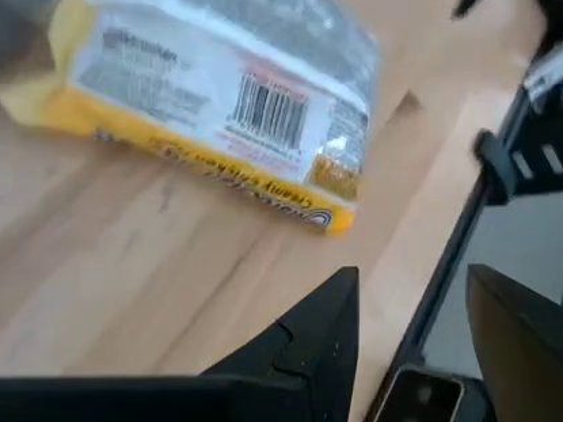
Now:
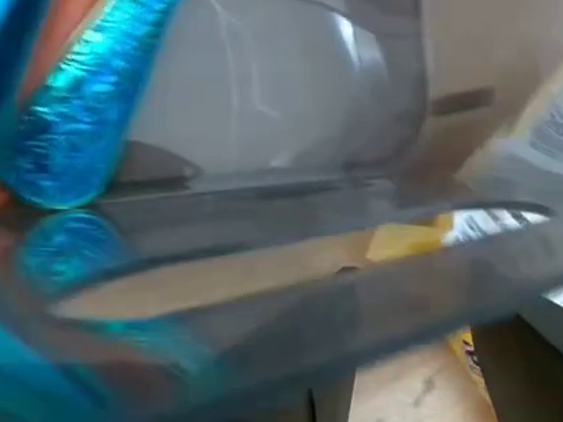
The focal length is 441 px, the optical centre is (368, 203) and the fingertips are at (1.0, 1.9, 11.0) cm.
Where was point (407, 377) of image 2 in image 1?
[143, 194]
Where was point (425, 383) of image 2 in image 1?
[164, 192]
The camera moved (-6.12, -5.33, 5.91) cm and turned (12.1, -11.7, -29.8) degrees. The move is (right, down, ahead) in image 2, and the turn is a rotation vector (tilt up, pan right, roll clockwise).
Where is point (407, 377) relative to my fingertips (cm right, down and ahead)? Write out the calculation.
In image 1: (143, 194)
Lens distortion: small
Corrected for the turn = (143, 194) rotated by (-12.1, 11.7, 29.8) degrees = (253, 201)
Disparity in y = 201 - 377 = -176 px
Pixels from centre = 201 - 203 = -2 px
Depth = (focal length * move down - pixels from centre * move ahead) / disparity = (441 * (-5.33) - (-2) * 5.91) / (-176) = (-2350.53 - (-11.82)) / (-176) = -2338.71 / (-176) = 13.3 cm
Right of the camera = (x - centre x) * depth / focal length = (407 - 368) * 13.3 / 441 = 1.2 cm
Down from the camera = (y - centre y) * depth / focal length = (377 - 203) * 13.3 / 441 = 5.2 cm
From the fingertips = (right, down, depth) - fingertips = (1.2, 5.2, 13.3) - (1.0, 1.9, 11.0) = (0.2, 3.3, 2.3) cm
Between the fingers? no
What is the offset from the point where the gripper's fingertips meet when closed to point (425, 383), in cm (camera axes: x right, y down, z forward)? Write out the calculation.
In image 1: (164, 192)
Lens distortion: small
Corrected for the turn = (164, 192) rotated by (-12.1, 11.7, 29.8) degrees = (269, 208)
Disparity in y = 208 - 383 = -175 px
Pixels from centre = 208 - 203 = 5 px
Depth = (focal length * move down - pixels from centre * move ahead) / disparity = (441 * (-5.33) - 5 * 5.91) / (-175) = (-2350.53 - 29.55) / (-175) = -2380.08 / (-175) = 13.6 cm
Right of the camera = (x - centre x) * depth / focal length = (425 - 368) * 13.6 / 441 = 1.8 cm
Down from the camera = (y - centre y) * depth / focal length = (383 - 203) * 13.6 / 441 = 5.6 cm
From the fingertips = (right, down, depth) - fingertips = (1.8, 5.6, 13.6) - (1.0, 1.9, 11.0) = (0.8, 3.7, 2.6) cm
Between the fingers? no
